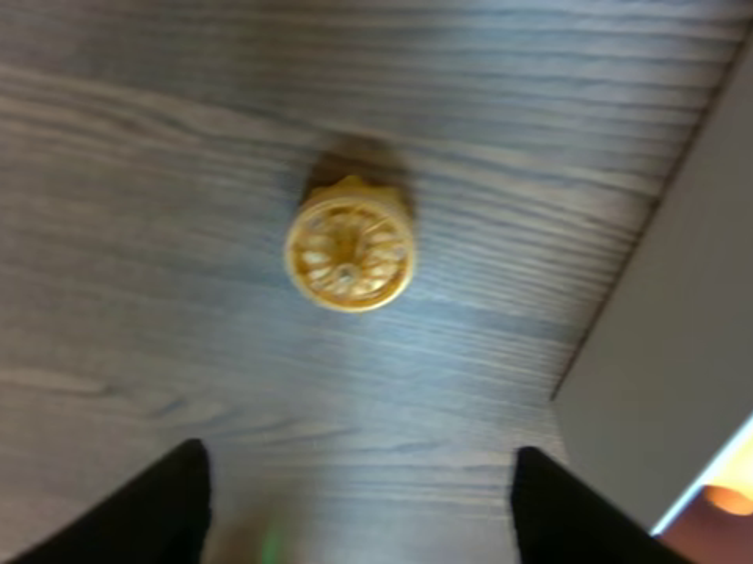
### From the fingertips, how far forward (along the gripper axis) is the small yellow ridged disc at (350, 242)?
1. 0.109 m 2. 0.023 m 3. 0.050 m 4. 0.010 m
1.

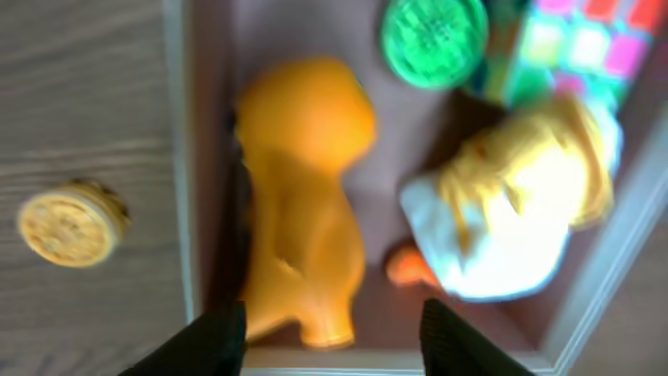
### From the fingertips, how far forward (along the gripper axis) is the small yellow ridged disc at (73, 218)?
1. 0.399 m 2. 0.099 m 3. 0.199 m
2.

